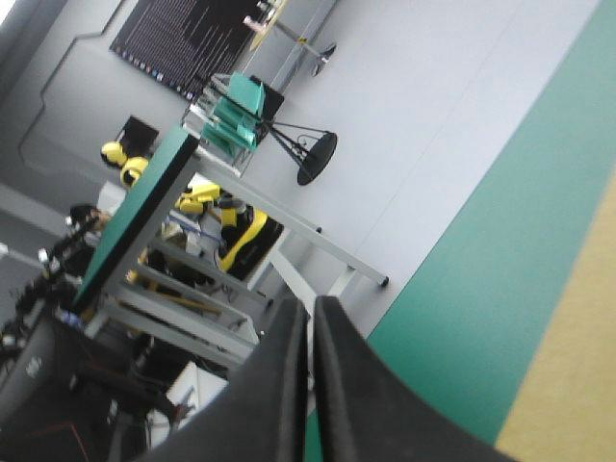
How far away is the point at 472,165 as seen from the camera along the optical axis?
1560mm

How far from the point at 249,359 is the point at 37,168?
577.4 cm

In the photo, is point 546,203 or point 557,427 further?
point 546,203

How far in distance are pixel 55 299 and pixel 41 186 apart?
152.63 inches

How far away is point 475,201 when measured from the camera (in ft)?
2.128

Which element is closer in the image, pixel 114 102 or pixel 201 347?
pixel 201 347

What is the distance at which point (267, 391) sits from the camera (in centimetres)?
7.6

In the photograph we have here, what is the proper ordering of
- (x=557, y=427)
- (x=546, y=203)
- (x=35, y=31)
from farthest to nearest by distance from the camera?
1. (x=35, y=31)
2. (x=546, y=203)
3. (x=557, y=427)

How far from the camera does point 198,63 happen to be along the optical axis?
17.338 feet

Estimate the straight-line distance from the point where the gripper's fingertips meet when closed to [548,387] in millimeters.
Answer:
384

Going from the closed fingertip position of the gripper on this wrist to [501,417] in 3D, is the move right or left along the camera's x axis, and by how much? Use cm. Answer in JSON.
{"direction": "right", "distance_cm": 17.8}

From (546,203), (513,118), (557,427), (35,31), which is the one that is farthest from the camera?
(35,31)

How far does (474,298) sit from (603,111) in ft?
0.880

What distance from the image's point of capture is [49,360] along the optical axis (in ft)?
4.725

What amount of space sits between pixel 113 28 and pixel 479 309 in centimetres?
544.2

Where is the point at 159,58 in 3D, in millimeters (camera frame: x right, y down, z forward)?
(-1576, -1623, 5211)

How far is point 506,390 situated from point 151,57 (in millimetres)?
5402

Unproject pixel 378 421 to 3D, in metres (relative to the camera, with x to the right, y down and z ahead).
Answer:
(0.010, 0.030, 0.067)

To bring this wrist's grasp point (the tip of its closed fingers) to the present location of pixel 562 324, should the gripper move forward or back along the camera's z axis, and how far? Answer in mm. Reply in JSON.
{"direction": "forward", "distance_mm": 322}

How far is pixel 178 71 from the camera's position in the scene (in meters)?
5.271

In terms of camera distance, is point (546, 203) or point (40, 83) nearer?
point (546, 203)

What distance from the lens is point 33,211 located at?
5027 millimetres

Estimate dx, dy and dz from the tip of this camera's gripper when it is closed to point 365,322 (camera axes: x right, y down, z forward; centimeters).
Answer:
(19.9, 35.1, 145.1)

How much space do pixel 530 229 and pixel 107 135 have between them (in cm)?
529.0

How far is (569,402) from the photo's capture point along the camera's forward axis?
1.298 ft

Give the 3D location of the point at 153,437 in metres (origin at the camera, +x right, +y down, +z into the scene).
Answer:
(-0.421, 0.644, 1.342)

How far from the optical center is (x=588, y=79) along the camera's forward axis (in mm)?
618
